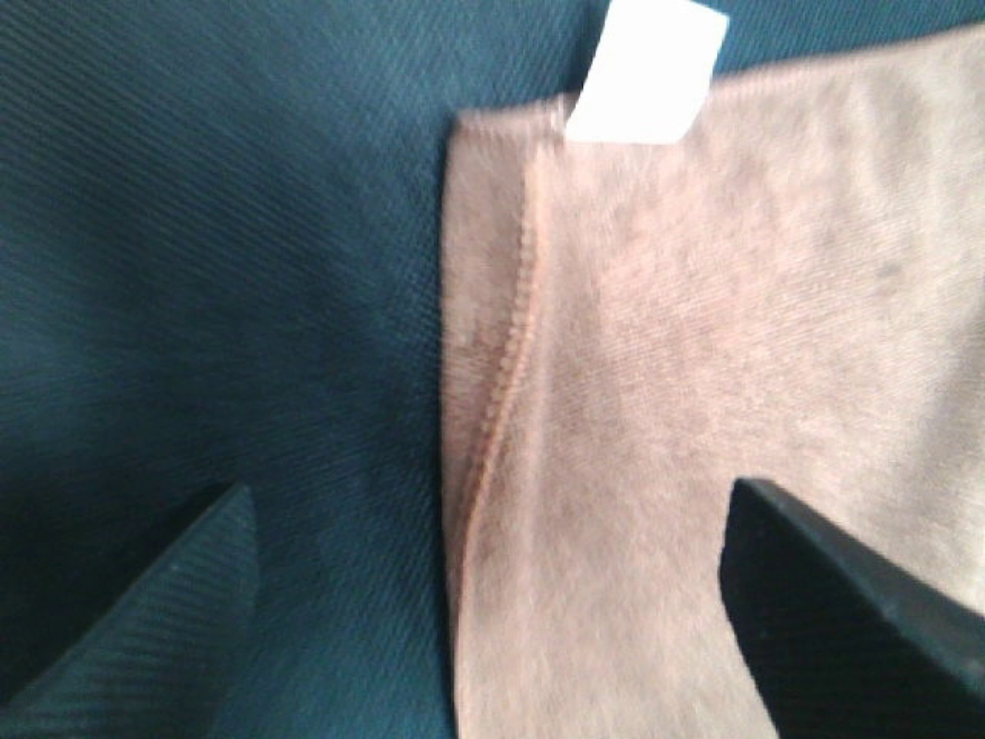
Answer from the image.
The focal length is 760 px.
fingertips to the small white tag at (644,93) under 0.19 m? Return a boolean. true
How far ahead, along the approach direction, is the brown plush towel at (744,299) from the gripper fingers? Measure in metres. 0.067
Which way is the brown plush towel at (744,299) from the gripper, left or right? right
